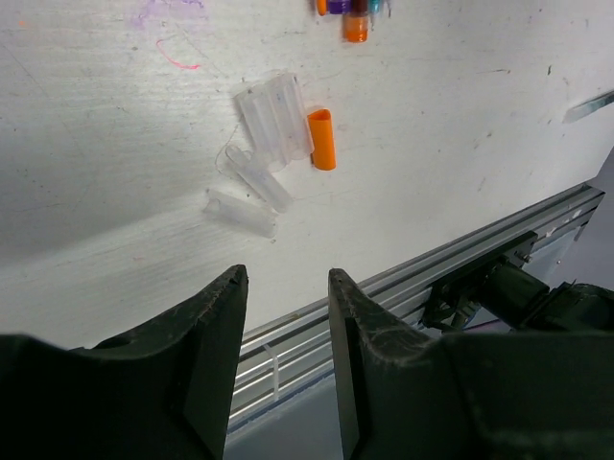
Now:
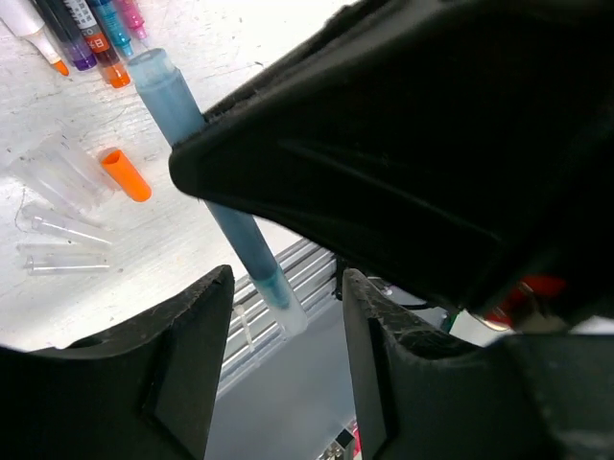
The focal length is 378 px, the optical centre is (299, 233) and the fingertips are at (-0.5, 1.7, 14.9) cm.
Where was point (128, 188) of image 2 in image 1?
[318, 152]
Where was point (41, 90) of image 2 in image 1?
[292, 25]
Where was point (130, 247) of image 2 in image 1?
[291, 218]
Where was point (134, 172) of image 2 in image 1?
[330, 137]
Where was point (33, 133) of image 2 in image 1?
[268, 68]
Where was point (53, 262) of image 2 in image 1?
[227, 212]
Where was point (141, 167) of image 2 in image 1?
[332, 134]
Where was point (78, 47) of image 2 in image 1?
out of view
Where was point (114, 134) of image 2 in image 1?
[326, 92]
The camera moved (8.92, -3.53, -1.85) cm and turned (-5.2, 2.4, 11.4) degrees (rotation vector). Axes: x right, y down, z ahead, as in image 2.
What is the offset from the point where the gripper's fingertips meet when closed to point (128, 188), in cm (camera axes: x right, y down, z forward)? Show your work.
In image 1: (318, 152)
Lens distortion: small
With the camera's turn undone = (318, 152) rotated by (5.2, -2.4, -11.4) degrees = (282, 115)
Disparity in x = 282 - 128 = 154 px
Pixels from centre = 282 - 299 = -17 px
Depth = (focal length * move right - pixels from centre * move ahead) / disparity = (378 * 8.92 - (-17) * (-1.85)) / 154 = (3371.76 - 31.45) / 154 = 3340.31 / 154 = 21.7 cm
Right of the camera = (x - centre x) * depth / focal length = (128 - 299) * 21.7 / 378 = -9.8 cm
Down from the camera = (y - centre y) * depth / focal length = (188 - 233) * 21.7 / 378 = -2.6 cm
From the fingertips = (right, down, depth) - fingertips = (-9.8, -2.6, 21.7) - (-0.5, 1.7, 14.9) = (-9.3, -4.3, 6.8) cm
Between the fingers? no
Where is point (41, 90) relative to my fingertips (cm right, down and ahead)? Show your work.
In image 1: (292, 25)
Lens distortion: small
With the camera's turn undone = (292, 25) rotated by (5.2, -2.4, -11.4) degrees = (228, -15)
Disparity in x = 228 - 41 = 187 px
Pixels from centre = 228 - 299 = -71 px
Depth = (focal length * move right - pixels from centre * move ahead) / disparity = (378 * 8.92 - (-71) * (-1.85)) / 187 = (3371.76 - 131.35) / 187 = 3240.41 / 187 = 17.3 cm
Right of the camera: about -12.0 cm
Down from the camera: about -6.7 cm
From the fingertips = (right, down, depth) - fingertips = (-12.0, -6.7, 17.3) - (-0.5, 1.7, 14.9) = (-11.5, -8.4, 2.4) cm
Between the fingers? no
